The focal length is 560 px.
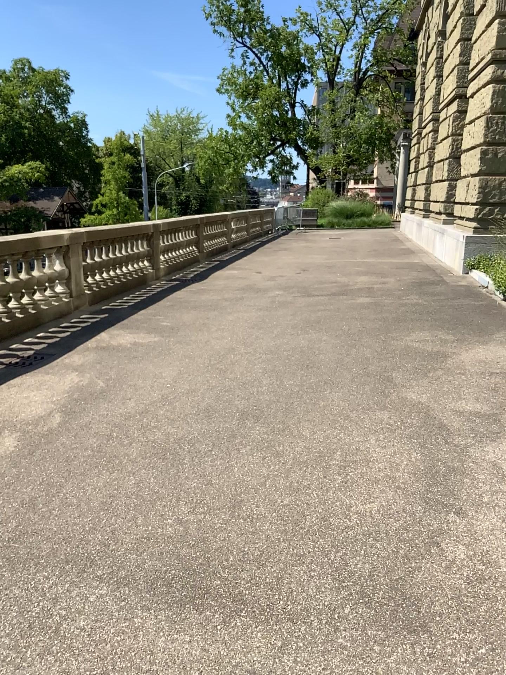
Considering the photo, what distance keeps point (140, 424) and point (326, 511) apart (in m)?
1.52

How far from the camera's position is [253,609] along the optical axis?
2.10 meters

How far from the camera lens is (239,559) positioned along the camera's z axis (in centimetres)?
239

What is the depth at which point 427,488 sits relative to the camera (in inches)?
115

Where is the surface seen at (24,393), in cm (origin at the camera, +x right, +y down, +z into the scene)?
(-182, 50, 448)

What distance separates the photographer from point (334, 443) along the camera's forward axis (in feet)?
11.3

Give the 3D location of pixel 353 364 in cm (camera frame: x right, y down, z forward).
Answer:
(89, 30, 493)

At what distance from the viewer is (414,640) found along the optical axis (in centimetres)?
195

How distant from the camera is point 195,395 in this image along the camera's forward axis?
427 cm

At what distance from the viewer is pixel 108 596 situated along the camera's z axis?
2.17 metres

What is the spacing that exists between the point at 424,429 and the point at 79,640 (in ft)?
7.88

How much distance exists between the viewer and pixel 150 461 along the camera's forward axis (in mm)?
3219

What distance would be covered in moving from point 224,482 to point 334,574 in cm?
89

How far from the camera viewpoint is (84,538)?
2.53 meters

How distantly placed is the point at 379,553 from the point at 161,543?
3.13ft

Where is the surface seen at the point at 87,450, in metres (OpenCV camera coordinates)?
(-0.99, 0.72, 3.36)

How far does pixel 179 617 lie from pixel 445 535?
1237mm

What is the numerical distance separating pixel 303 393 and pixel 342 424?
641 millimetres
